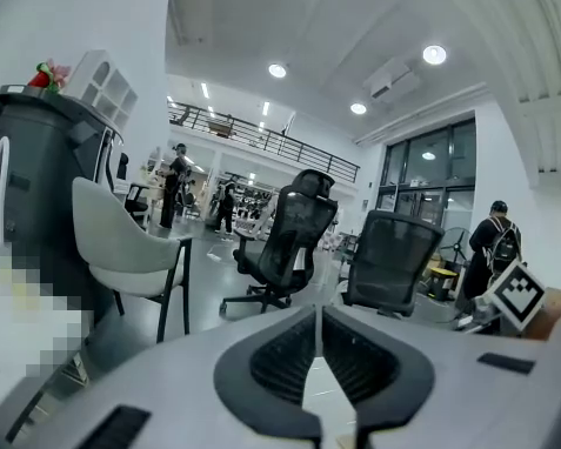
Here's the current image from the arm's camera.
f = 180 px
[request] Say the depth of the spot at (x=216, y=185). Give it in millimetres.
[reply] It's roughly 5808 millimetres from the lens.
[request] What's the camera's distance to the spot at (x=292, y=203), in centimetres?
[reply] Close to 108.4 centimetres.
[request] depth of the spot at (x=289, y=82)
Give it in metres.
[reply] I'd say 5.108 metres.
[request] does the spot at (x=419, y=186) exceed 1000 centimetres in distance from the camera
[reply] no
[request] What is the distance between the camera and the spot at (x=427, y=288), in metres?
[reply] Around 2.533 metres.
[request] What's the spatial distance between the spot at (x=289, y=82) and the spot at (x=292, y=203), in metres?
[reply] ~6.178 metres
